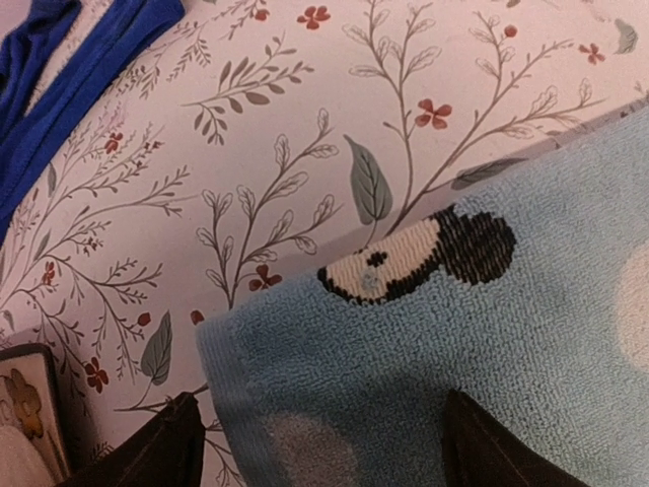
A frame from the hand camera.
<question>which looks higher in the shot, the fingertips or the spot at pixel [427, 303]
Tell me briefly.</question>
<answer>In the shot, the spot at pixel [427, 303] appears higher than the fingertips.</answer>
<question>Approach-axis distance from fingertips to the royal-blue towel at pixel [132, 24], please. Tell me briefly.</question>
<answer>5.5 inches along the approach axis.</answer>
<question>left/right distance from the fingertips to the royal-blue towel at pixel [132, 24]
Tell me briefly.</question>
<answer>4.6 inches left or so.</answer>
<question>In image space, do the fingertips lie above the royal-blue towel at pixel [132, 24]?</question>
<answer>No.</answer>
